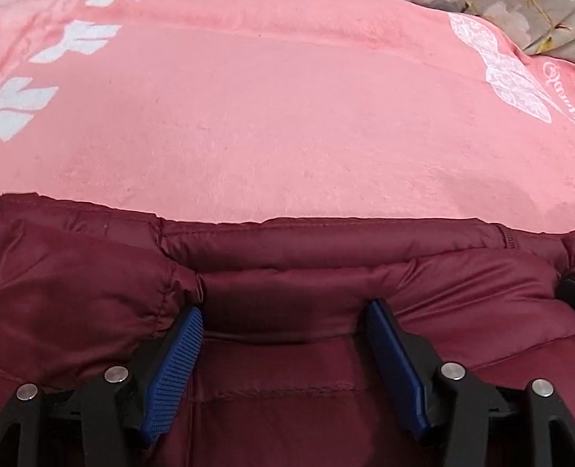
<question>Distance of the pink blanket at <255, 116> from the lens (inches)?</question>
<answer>Depth: 8.9 inches.</answer>
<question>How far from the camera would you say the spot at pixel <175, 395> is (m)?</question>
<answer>Estimated at 0.084 metres.</answer>
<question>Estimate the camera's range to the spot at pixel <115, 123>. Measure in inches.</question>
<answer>Somewhere near 8.1 inches.</answer>
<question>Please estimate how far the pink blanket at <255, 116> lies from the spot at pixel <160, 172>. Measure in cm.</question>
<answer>Around 8.4 centimetres.</answer>
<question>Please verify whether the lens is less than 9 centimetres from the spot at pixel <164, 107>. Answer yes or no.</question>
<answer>No.</answer>
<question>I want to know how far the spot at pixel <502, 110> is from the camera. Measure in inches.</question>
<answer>It's about 12.1 inches away.</answer>
